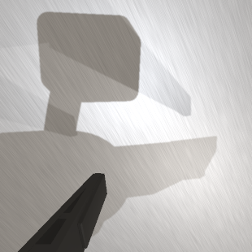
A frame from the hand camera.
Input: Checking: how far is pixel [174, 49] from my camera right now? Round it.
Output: Roughly 0.11 metres from the viewpoint.
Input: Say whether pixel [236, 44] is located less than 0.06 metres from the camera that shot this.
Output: Nope
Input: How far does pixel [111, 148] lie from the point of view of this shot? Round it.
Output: Maybe 0.12 metres.
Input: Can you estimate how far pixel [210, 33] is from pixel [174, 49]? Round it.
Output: Around 0.02 metres, point to point.
